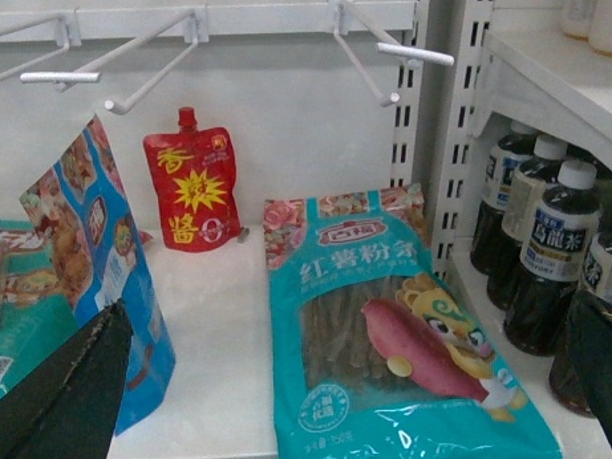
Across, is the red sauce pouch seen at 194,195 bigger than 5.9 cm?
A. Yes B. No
A.
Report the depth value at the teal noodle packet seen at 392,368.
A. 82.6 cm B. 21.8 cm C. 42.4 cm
C.
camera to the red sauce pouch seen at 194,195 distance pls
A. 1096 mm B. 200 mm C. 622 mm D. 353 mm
C.
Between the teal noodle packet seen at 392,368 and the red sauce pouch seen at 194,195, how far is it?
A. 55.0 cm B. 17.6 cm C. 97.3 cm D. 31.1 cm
D.
